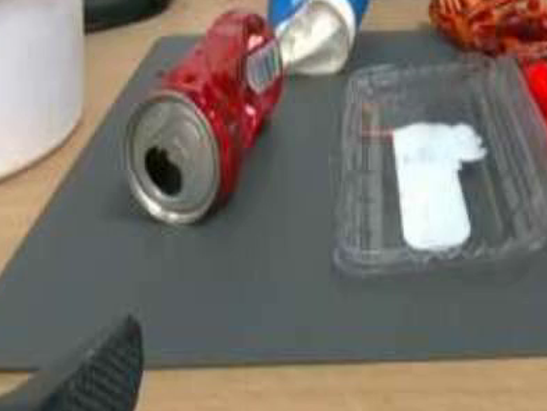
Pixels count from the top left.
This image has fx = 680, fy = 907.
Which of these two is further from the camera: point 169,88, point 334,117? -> point 334,117
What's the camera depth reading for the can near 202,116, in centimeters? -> about 34.9 centimetres
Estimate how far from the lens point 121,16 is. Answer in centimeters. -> about 68.4 centimetres
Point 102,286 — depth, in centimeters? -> about 32.9 centimetres
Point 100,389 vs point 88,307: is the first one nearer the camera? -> yes
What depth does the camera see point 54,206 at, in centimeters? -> about 39.6 centimetres
